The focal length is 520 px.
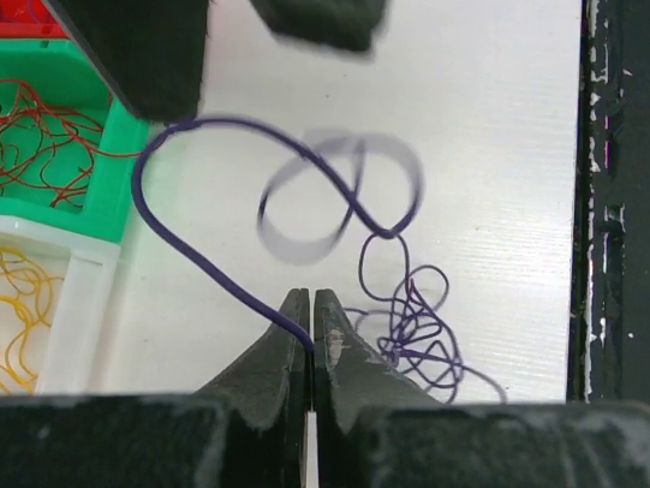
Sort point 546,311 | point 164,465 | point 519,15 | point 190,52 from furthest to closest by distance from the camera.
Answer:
point 519,15, point 546,311, point 190,52, point 164,465

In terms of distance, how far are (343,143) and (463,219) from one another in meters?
0.10

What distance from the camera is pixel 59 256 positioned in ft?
1.17

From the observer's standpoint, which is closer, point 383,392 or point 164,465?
point 164,465

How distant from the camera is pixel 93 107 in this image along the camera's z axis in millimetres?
396

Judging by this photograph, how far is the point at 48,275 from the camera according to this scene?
0.37m

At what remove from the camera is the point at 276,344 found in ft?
0.33

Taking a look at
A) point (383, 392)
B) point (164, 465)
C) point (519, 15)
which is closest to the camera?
point (164, 465)

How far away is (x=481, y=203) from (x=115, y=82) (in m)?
0.29

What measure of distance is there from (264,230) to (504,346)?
0.565 ft

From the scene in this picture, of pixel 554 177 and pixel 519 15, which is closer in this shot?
pixel 554 177

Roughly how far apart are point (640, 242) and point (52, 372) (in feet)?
1.21

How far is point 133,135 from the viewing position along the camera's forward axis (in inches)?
14.02

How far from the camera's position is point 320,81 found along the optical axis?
0.38m

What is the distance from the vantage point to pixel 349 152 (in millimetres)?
366

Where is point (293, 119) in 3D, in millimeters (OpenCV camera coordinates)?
(-23, -91, 379)

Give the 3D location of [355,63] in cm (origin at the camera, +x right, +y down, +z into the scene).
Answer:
(2.2, -13.5, 38.4)

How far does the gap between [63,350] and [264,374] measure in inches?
11.12

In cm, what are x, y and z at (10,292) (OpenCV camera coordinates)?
(-22.9, 3.5, 37.4)

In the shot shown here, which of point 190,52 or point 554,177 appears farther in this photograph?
point 554,177

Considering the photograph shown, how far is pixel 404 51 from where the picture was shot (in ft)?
1.24

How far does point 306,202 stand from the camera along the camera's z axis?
361 mm

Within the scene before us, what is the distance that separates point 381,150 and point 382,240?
0.07 meters
